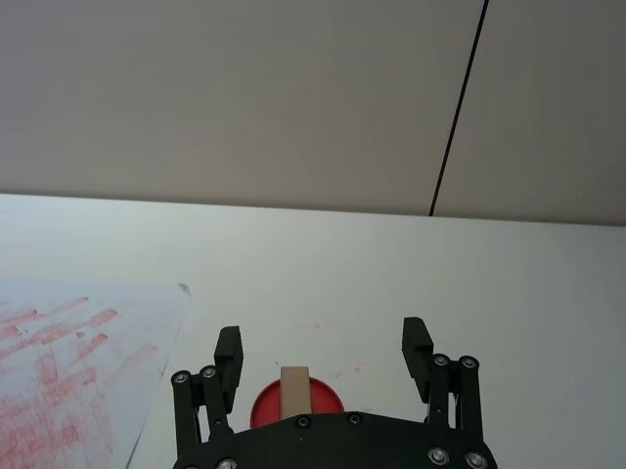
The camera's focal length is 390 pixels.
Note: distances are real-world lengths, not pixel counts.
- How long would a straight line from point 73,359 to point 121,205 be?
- 8.5 inches
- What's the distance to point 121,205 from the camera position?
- 18.1 inches
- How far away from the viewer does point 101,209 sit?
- 17.8 inches
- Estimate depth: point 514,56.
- 14.1 inches
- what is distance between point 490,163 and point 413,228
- 4.3 inches
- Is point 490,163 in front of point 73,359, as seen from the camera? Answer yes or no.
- No
